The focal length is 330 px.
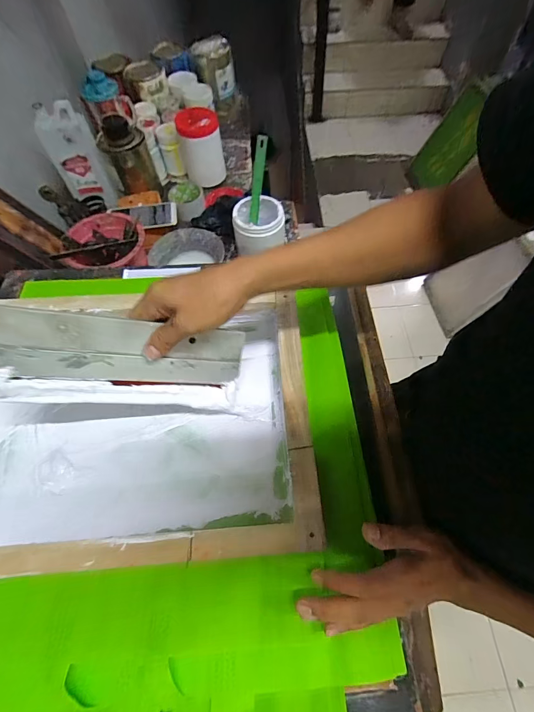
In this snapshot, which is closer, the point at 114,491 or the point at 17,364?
the point at 17,364

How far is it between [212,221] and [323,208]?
4.736ft

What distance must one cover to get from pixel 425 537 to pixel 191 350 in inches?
12.16

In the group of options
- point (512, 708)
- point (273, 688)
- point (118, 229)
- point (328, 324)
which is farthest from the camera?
point (512, 708)

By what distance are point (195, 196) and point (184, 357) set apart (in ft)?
2.195

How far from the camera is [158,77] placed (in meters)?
0.992

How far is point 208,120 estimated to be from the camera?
2.809 ft

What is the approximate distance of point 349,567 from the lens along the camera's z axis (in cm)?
34.0

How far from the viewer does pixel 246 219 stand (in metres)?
0.728

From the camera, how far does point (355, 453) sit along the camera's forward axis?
0.417 meters

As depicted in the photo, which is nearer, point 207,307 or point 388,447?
point 207,307

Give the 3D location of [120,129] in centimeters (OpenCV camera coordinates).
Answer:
(-33.9, -52.3, 86.1)

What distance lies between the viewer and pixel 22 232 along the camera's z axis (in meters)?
0.687

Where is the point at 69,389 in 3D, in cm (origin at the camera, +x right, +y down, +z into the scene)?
(-20.6, 3.7, 36.0)

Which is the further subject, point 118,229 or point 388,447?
point 118,229

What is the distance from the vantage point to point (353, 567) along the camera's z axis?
340mm

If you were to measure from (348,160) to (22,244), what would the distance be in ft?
7.039

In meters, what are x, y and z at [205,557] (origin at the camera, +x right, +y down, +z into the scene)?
(-0.062, 0.206, 0.324)

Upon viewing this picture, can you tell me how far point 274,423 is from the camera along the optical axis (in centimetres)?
43.2

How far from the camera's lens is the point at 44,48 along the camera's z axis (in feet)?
3.291

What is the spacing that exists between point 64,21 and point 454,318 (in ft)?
5.488

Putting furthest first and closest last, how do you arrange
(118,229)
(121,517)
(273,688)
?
(118,229) > (121,517) > (273,688)

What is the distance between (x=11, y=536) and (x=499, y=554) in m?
0.569
